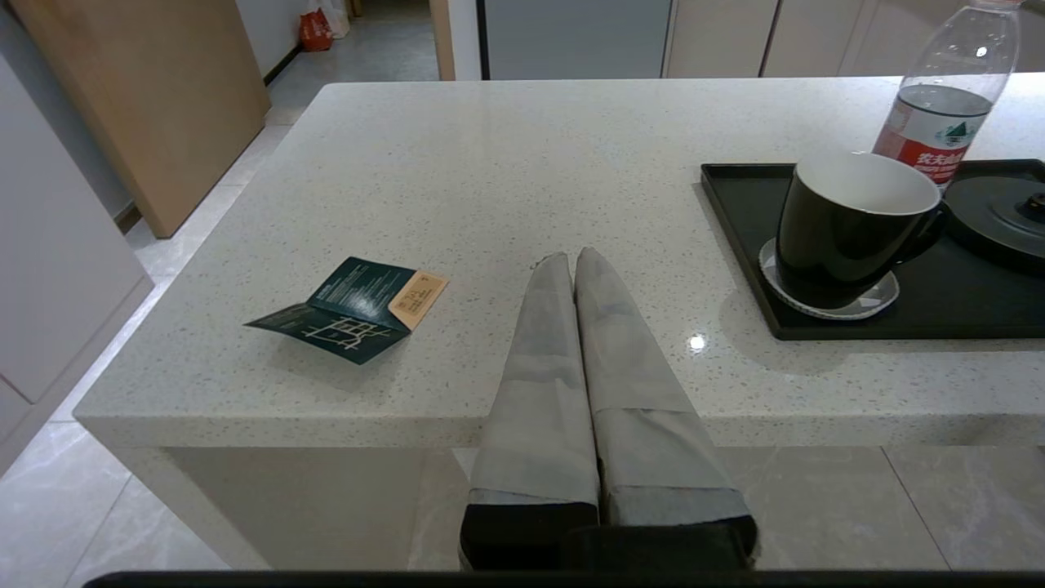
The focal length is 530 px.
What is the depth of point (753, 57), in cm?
191.1
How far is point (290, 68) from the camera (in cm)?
359.5
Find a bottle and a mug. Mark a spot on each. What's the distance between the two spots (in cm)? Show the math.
Bottle: at (952, 86), depth ≈ 39.0 cm
Mug: at (865, 215), depth ≈ 33.6 cm
Difference across the image ≈ 14.3 cm
Depth difference = 39.0 - 33.6 = 5.4 cm
Total distance = sqrt(difference across the image^2 + depth difference^2) = sqrt(14.3^2 + 5.4^2) = 15.3 cm
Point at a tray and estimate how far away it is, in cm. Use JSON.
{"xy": [967, 299], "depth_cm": 42.1}
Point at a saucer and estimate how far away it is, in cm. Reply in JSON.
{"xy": [876, 299], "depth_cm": 40.7}
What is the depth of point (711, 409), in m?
0.35
